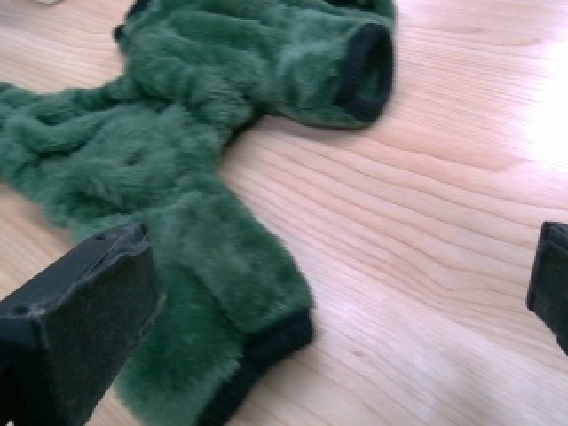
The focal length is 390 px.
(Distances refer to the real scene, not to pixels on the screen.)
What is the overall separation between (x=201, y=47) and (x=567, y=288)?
0.183 m

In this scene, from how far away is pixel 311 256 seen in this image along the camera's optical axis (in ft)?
0.493

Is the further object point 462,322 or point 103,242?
point 462,322

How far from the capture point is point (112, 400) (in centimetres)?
13.0

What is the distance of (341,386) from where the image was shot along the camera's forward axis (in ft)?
0.397

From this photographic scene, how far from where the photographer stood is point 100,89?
205 millimetres

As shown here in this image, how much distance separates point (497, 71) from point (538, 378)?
0.156m

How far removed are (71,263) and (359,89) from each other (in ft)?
0.490

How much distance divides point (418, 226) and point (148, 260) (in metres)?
0.104

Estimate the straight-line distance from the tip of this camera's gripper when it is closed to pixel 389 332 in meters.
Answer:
0.042

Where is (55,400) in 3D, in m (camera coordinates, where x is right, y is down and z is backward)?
(-0.034, 0.028, -0.060)

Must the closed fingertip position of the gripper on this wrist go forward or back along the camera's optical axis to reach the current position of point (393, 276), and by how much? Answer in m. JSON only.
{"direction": "forward", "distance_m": 0.028}

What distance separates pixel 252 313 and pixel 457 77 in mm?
167

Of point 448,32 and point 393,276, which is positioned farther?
point 448,32

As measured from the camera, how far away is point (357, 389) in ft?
0.392

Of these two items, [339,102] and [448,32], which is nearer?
[339,102]

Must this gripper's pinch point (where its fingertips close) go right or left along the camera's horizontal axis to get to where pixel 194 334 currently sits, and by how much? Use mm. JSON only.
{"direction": "left", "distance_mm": 42}

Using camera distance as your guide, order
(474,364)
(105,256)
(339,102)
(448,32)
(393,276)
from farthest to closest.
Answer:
(448,32) → (339,102) → (393,276) → (474,364) → (105,256)

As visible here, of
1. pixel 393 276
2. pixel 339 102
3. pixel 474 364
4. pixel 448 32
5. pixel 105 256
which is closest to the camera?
pixel 105 256

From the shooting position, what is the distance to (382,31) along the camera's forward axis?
0.599 ft

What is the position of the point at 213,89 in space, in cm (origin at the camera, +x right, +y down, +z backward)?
(-3.2, -5.6, -17.8)

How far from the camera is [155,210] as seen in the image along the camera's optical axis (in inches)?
5.70

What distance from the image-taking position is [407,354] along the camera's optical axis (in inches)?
4.84

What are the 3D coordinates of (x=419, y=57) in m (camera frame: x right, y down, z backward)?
(0.078, -0.089, -0.215)

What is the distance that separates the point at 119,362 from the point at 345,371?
7.3 centimetres

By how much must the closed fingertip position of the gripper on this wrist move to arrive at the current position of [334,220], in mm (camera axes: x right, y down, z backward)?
(5, -3, -47)

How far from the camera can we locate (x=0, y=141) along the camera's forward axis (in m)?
0.192
